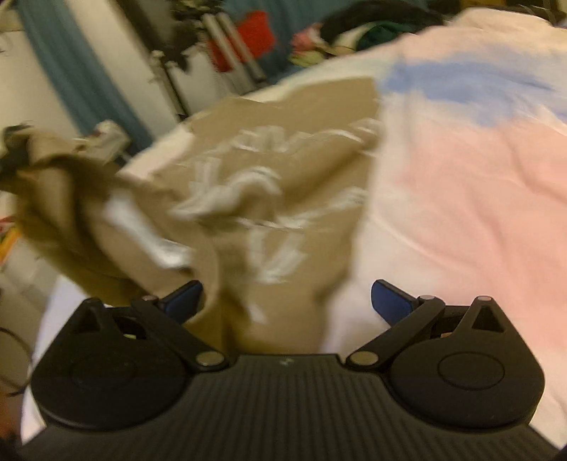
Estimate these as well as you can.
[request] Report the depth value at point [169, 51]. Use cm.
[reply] The depth is 131cm.
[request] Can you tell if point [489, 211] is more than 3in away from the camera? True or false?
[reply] true
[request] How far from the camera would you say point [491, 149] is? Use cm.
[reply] Roughly 19cm.
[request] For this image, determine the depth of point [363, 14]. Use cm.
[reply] Close to 83cm.
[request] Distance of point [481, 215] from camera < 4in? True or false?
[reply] false
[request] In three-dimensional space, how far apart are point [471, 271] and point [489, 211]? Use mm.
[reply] That's roughly 54mm.
